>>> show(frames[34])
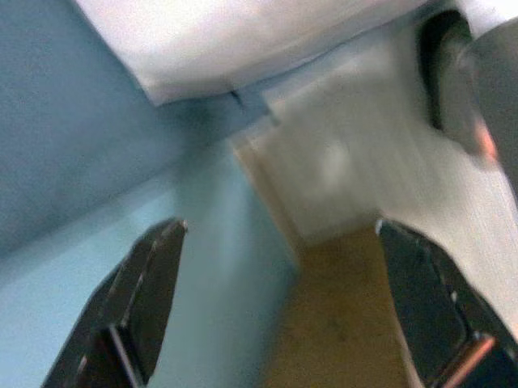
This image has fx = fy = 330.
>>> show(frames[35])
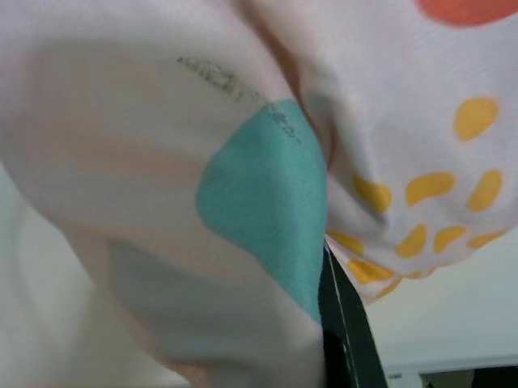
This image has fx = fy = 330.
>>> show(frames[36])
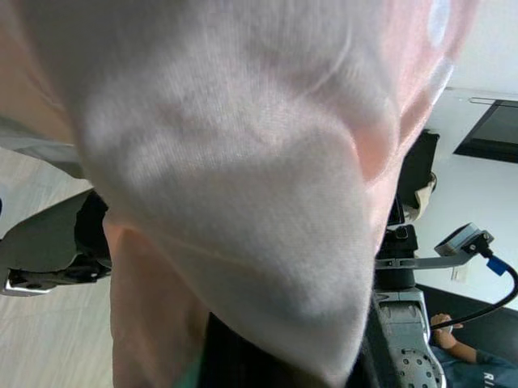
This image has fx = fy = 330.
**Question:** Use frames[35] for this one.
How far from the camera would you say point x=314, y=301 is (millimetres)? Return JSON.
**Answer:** {"estimate_mm": 64}

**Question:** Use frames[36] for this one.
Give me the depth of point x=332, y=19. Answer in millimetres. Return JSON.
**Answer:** {"estimate_mm": 61}

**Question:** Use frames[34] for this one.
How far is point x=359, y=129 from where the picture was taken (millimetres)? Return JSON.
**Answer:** {"estimate_mm": 654}

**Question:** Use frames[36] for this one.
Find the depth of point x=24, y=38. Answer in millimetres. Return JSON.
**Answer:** {"estimate_mm": 65}

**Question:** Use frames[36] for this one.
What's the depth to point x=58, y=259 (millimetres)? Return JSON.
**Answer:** {"estimate_mm": 337}

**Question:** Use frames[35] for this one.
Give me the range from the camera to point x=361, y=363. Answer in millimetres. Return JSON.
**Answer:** {"estimate_mm": 62}

